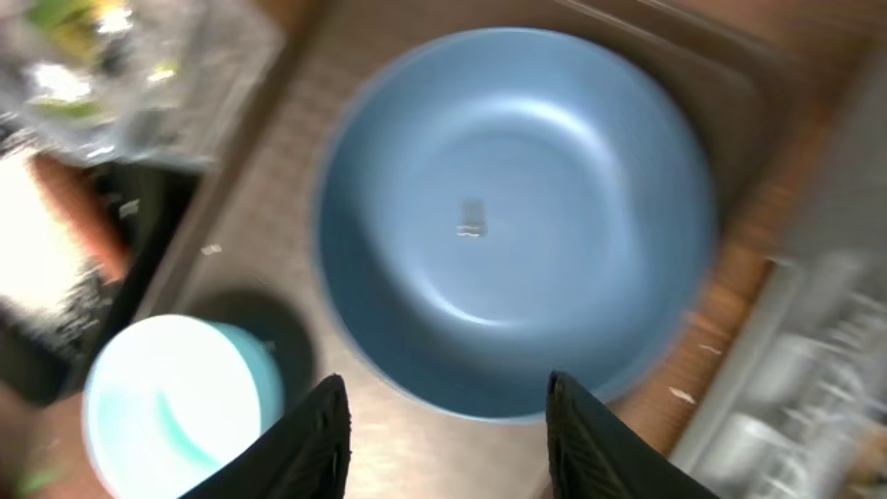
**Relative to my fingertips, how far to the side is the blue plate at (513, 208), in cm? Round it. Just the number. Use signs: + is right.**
+4

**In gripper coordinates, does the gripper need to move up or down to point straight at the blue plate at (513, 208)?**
down

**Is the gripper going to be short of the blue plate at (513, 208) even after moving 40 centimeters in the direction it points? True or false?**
False

